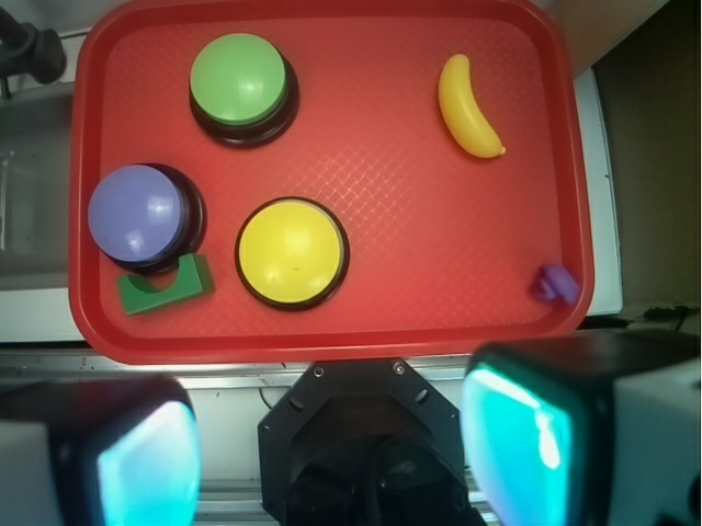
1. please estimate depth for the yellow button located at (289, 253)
245 mm
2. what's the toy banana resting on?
It's lying on the red tray.
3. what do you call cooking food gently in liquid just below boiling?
simmering
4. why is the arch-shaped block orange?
It isn't orange, the arch-shaped block is green.
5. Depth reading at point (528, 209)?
291 mm
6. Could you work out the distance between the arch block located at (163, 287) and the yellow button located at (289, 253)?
108 mm
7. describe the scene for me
A red tray holds three round push buttons in green, purple and yellow, along with a green arch block, a toy banana and a small purple object. Below the tray there's a black mount, with two blurry gripper fingers glowing blue-green at the bottom corners.
